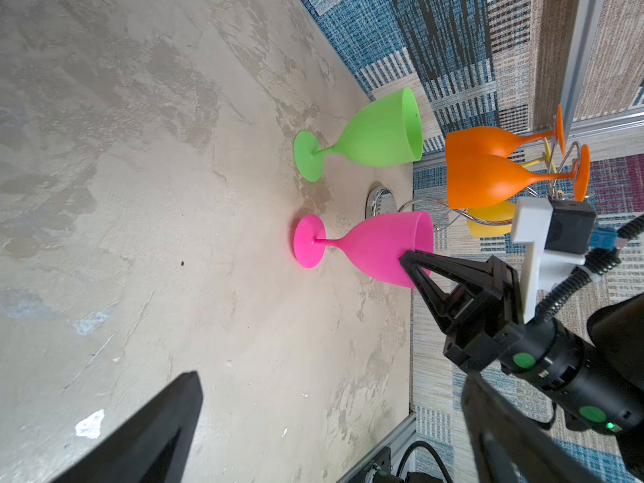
What's the camera depth reading for point 409,21?
A. 24.3 centimetres
B. 48.3 centimetres
C. 96.2 centimetres

B

depth from camera for point 319,453
A. 88.0 centimetres
B. 61.1 centimetres
C. 42.5 centimetres
D. 126.6 centimetres

C

In this picture, how far from the camera is point 387,177?
A. 146.6 centimetres
B. 32.5 centimetres
C. 69.0 centimetres

C

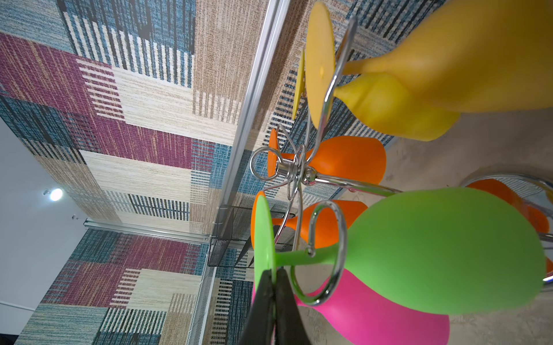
What's the camera depth reading for point 174,281?
A. 39.9 centimetres
B. 18.2 centimetres
C. 87.5 centimetres
D. 8.3 centimetres

C

depth from camera for point 249,325
A. 6.2 centimetres
B. 2.0 centimetres
C. 3.5 centimetres

A

In this picture, how far from the camera is point 146,194?
A. 19.9 centimetres
B. 10.4 centimetres
C. 37.9 centimetres
D. 72.3 centimetres

D

